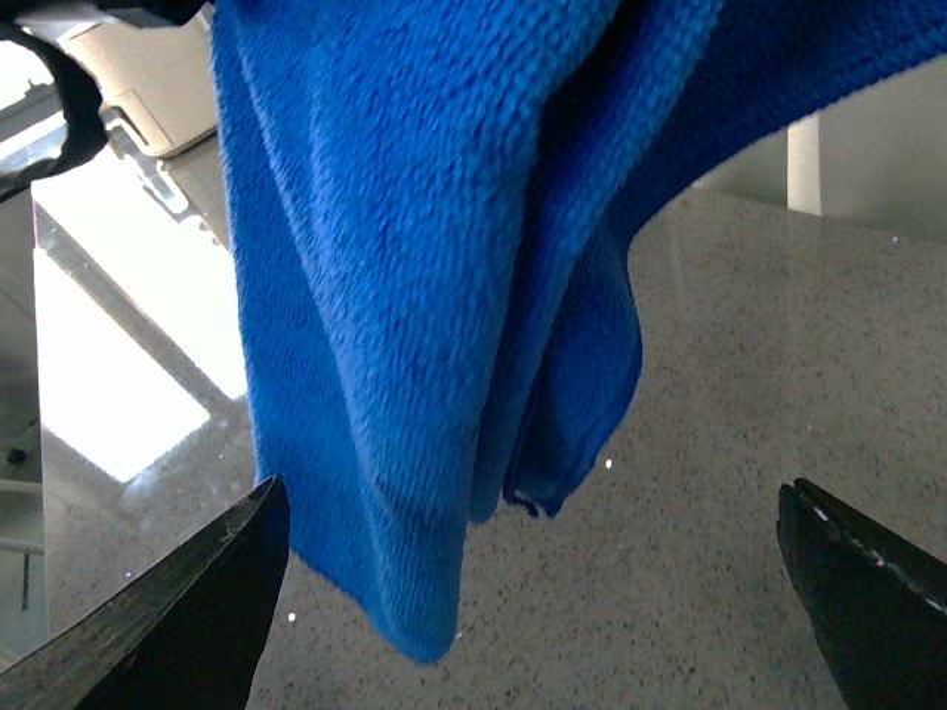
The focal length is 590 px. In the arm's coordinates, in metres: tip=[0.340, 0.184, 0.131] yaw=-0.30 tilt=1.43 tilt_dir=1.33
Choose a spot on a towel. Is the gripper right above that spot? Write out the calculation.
Towel: at (449, 169)
Where the gripper would land: below the image
Offset right in the image ≈ 0.008 m
Offset up in the image ≈ 0.008 m
Image right, in the arm's axes = (cos(yaw), sin(yaw)) = (cos(-0.30), sin(-0.30)) = (0.955, -0.296)
Image up, in the arm's axes = (-sin(yaw), cos(yaw)) = (0.296, 0.955)
Move = offset right × image right + offset up × image up = 0.008 × (0.955, -0.296) + 0.008 × (0.296, 0.955) = (0.010, 0.005) m
New position = tip + move = (0.340, 0.184) + (0.010, 0.005) = (0.350, 0.189) m
Length of the move = √(0.010² + 0.005²) = 0.011 m
Lined up (within 0.02 m)? 0.011 < 0.02, so yes
